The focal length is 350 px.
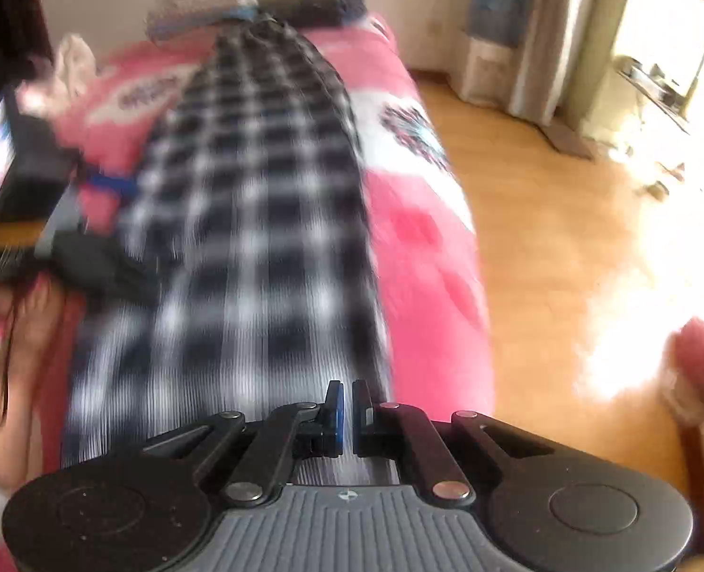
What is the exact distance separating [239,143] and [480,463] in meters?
0.38

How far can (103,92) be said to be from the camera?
0.52 metres

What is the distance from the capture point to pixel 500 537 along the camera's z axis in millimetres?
41

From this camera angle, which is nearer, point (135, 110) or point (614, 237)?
point (135, 110)

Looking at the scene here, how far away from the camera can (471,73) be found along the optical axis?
1420mm

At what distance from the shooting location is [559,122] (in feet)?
4.88

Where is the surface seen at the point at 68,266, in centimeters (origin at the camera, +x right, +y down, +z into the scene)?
(-16.9, -1.4, 16.1)

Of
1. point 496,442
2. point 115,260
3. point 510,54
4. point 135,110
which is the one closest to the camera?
point 496,442

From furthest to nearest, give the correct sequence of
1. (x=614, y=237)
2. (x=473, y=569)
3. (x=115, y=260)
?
1. (x=614, y=237)
2. (x=115, y=260)
3. (x=473, y=569)

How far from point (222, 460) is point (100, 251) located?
16.3 centimetres

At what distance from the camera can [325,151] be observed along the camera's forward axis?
1.128ft

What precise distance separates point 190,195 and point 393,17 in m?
1.70

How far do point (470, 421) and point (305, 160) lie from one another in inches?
12.14

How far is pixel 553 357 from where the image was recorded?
0.77m

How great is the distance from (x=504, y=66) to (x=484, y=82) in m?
0.14

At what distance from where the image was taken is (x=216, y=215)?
0.947 feet

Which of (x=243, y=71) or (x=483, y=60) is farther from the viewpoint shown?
(x=483, y=60)

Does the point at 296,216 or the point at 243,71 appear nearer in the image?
the point at 296,216

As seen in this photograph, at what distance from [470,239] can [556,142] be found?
1482mm

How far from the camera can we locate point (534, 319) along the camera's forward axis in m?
0.83

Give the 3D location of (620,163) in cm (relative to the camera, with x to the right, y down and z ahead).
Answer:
(144.2, -68.7, 141.2)

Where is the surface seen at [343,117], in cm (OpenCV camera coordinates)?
(-1.0, -19.8, 38.2)

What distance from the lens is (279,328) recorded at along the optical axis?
0.22 meters
